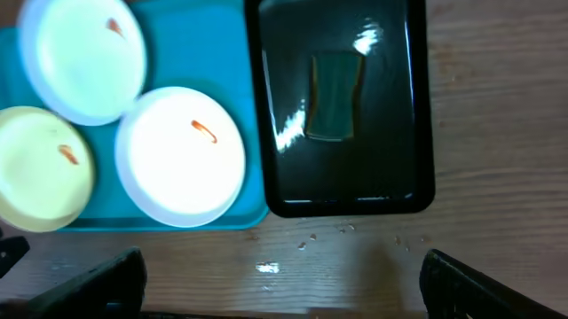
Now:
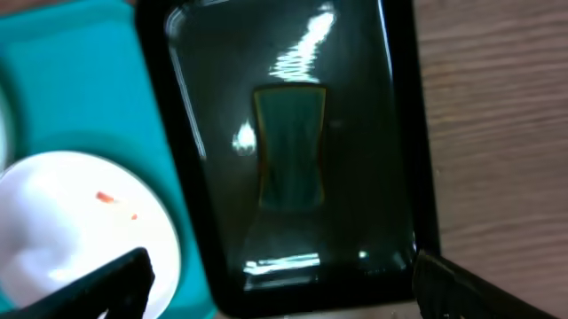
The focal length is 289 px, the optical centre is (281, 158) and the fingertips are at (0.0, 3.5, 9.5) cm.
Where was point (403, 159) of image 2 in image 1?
[413, 113]
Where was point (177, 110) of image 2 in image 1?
[259, 63]
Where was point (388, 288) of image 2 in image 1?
[390, 207]
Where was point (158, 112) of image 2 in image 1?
[249, 61]
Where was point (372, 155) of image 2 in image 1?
[390, 107]
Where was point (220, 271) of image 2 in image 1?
[272, 178]
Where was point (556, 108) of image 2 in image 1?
[536, 85]
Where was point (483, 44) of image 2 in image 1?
[479, 35]
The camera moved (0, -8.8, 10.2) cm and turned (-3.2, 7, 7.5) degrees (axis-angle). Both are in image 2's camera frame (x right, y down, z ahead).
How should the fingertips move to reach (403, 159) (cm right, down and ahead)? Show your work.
In image 1: (413, 113)
Lens distortion: small
Corrected for the turn = (413, 113) rotated by (3.2, -7, -7.5) degrees = (366, 85)
Shift in y = 85 - 159 = -74 px
Pixels from centre = 85 - 158 = -73 px
Depth = (focal length * move down - pixels from centre * move ahead) / shift = (289 * (-8.8) - (-73) * 10.2) / (-74) = (-2543.2 - (-744.6)) / (-74) = -1798.6 / (-74) = 24.3 cm
Right of the camera = (x - centre x) * depth / focal length = (403 - 281) * 24.3 / 289 = 10.3 cm
Down from the camera = (y - centre y) * depth / focal length = (159 - 158) * 24.3 / 289 = 0.1 cm
From the fingertips = (right, down, depth) - fingertips = (10.3, 0.1, 24.3) - (0.0, 3.5, 9.5) = (10.3, -3.4, 14.8) cm
Between the fingers? no
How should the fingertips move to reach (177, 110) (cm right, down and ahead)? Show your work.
In image 1: (259, 63)
Lens distortion: small
Corrected for the turn = (259, 63) rotated by (3.2, -7, -7.5) degrees = (208, 49)
Shift in y = 49 - 110 = -61 px
Pixels from centre = 49 - 158 = -109 px
Depth = (focal length * move down - pixels from centre * move ahead) / shift = (289 * (-8.8) - (-109) * 10.2) / (-61) = (-2543.2 - (-1111.8)) / (-61) = -1431.4 / (-61) = 23.5 cm
Right of the camera = (x - centre x) * depth / focal length = (177 - 281) * 23.5 / 289 = -8.5 cm
Down from the camera = (y - centre y) * depth / focal length = (110 - 158) * 23.5 / 289 = -3.9 cm
From the fingertips = (right, down, depth) - fingertips = (-8.5, -3.9, 23.5) - (0.0, 3.5, 9.5) = (-8.5, -7.4, 14.0) cm
Between the fingers? no
